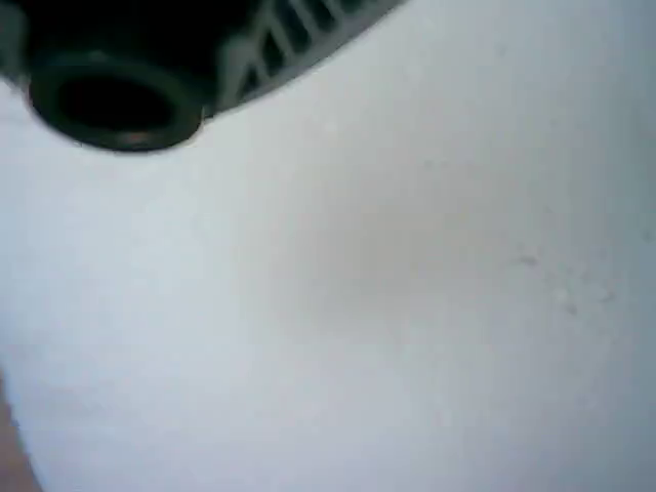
I want to know how far the surface at x=235, y=243 is from the camera. (Unit: millimetres) Tell me briefly. Maybe 226 millimetres.
How much distance separates the camera from the surface at x=39, y=185 (millimetres)? Answer in a sentence. The surface at x=39, y=185 sits about 223 millimetres away.
Estimate depth: the surface at x=258, y=330. (Unit: millimetres) Answer in a sentence. The camera is 224 millimetres from the surface at x=258, y=330.
depth of the surface at x=163, y=217
(Unit: millimetres) Answer in a sentence. Its depth is about 225 millimetres.
What's the distance to the surface at x=27, y=158 from the camera position (millimetres)? Answer in a sentence. The camera is 223 millimetres from the surface at x=27, y=158.
What distance is there between the surface at x=258, y=330 and the surface at x=235, y=243 (millimetres)? Answer in a sentence. That's roughly 44 millimetres.
